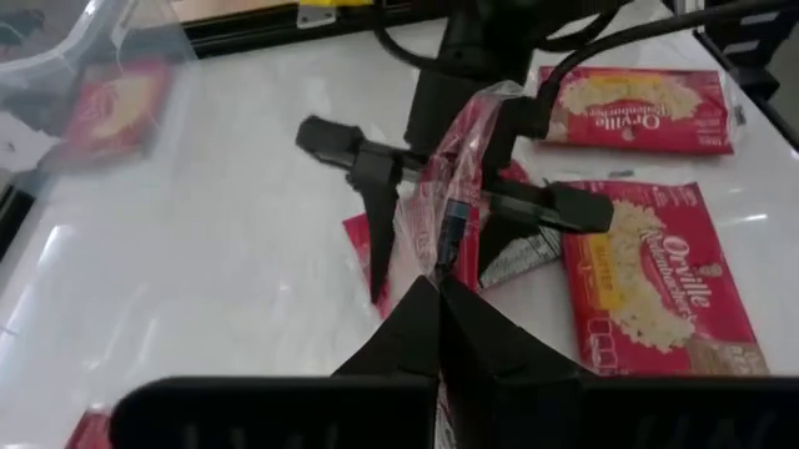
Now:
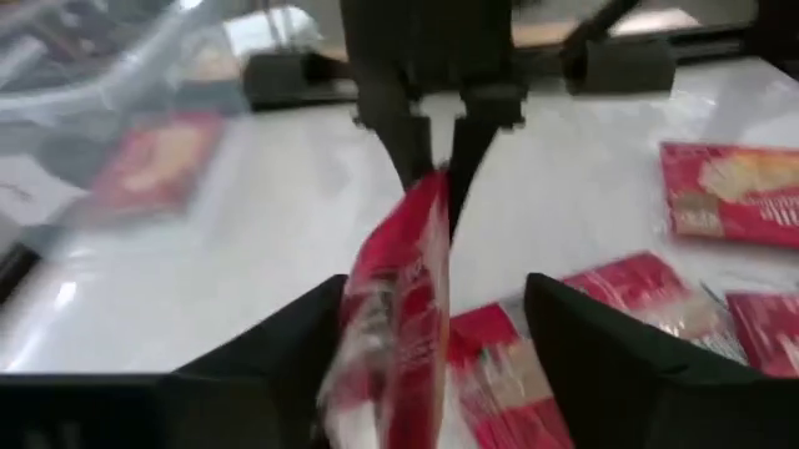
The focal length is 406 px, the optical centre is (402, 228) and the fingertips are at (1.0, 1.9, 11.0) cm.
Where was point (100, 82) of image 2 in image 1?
[58, 47]
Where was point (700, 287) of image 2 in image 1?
[541, 180]
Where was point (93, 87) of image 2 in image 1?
[51, 52]
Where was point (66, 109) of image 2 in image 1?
[34, 72]
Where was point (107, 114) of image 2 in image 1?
[68, 72]
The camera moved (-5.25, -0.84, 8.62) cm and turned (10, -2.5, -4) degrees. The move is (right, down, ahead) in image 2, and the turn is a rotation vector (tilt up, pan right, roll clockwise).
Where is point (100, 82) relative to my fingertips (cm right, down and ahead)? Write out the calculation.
Match in image 1: (58, 47)
Lens distortion: small
Corrected for the turn = (58, 47) rotated by (-10, 2.5, 4) degrees = (117, 111)
Disparity in y = 111 - 82 = 29 px
Pixels from centre = 111 - 228 = -117 px
Depth = (focal length * move down - pixels from centre * move ahead) / disparity = (406 * (-0.84) - (-117) * 8.62) / 29 = (-341.04 - (-1008.54)) / 29 = 667.5 / 29 = 23.0 cm
Right of the camera ≈ -17.4 cm
Down from the camera ≈ -8.4 cm
From the fingertips = (right, down, depth) - fingertips = (-17.4, -8.4, 23.0) - (1.0, 1.9, 11.0) = (-18.4, -10.3, 12.0) cm
Between the fingers? no
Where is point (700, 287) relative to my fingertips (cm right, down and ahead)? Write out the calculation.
Match in image 1: (541, 180)
Lens distortion: small
Corrected for the turn = (541, 180) rotated by (-10, 2.5, 4) degrees = (561, 261)
Disparity in x = 561 - 700 = -139 px
Pixels from centre = 561 - 402 = 159 px
Depth = (focal length * move right - pixels from centre * move ahead) / disparity = (406 * (-5.25) - 159 * 8.62) / (-139) = (-2131.5 - 1370.58) / (-139) = -3502.08 / (-139) = 25.2 cm
Right of the camera ≈ 18.8 cm
Down from the camera ≈ 3.7 cm
From the fingertips = (right, down, depth) - fingertips = (18.8, 3.7, 25.2) - (1.0, 1.9, 11.0) = (17.8, 1.8, 14.2) cm
Between the fingers? no
